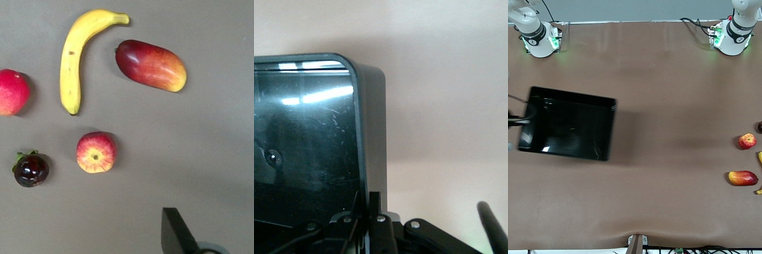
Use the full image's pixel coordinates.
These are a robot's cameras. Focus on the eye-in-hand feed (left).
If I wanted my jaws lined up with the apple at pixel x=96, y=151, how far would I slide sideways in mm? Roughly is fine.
right by 14
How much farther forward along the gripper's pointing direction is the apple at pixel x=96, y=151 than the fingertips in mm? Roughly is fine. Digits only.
305
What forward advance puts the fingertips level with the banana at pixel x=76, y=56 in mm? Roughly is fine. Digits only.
329
